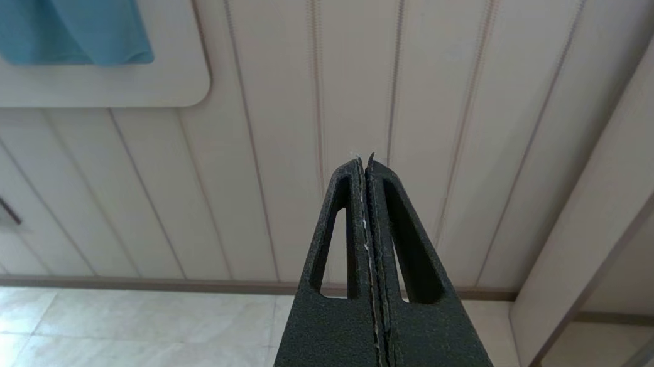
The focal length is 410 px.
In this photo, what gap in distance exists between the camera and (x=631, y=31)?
549 millimetres

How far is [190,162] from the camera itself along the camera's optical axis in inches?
29.11

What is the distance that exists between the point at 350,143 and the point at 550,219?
0.446m

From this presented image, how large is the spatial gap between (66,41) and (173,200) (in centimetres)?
34.8

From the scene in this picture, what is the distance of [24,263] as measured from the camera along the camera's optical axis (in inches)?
39.15

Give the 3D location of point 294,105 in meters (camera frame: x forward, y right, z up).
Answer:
(0.650, -0.053, 0.126)

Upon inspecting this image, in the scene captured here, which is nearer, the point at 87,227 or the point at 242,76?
the point at 242,76

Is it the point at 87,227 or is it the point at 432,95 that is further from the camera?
the point at 87,227

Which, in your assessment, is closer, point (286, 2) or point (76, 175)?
point (286, 2)

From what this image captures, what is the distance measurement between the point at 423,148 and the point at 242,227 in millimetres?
412

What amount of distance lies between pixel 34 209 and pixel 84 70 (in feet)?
1.371

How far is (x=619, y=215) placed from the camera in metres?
0.567

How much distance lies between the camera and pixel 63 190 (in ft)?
2.623

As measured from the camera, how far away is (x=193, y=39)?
56.3 centimetres

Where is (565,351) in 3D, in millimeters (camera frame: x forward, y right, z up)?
(920, 555, -392)

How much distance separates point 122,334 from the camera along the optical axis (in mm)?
939

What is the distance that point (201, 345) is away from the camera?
0.908 metres

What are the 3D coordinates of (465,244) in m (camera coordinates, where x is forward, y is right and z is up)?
(0.868, 0.298, -0.134)

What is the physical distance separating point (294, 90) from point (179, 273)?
599mm

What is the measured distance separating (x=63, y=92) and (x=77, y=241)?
1.386 ft

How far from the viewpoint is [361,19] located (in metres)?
0.554
